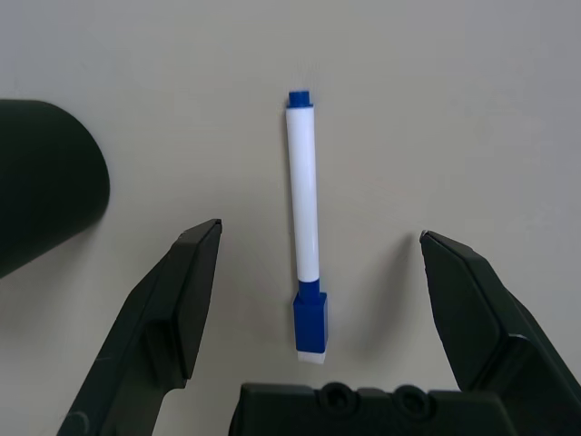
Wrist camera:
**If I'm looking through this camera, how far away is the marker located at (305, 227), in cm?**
14 cm

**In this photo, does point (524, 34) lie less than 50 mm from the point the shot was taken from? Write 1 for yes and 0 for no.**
0

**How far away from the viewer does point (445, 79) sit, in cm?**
12 cm

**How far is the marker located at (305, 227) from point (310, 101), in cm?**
5 cm

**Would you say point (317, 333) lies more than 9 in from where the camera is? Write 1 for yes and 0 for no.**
0

